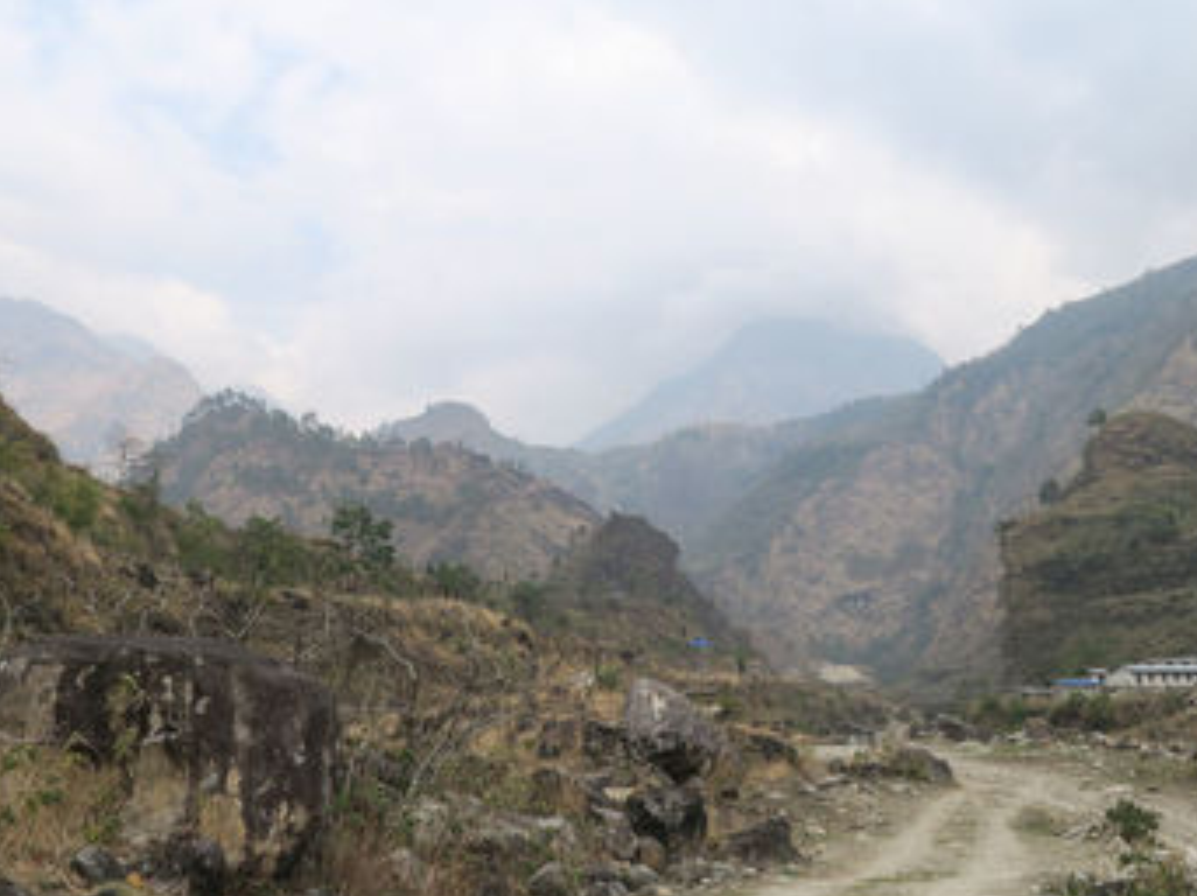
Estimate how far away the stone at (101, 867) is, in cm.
554.3
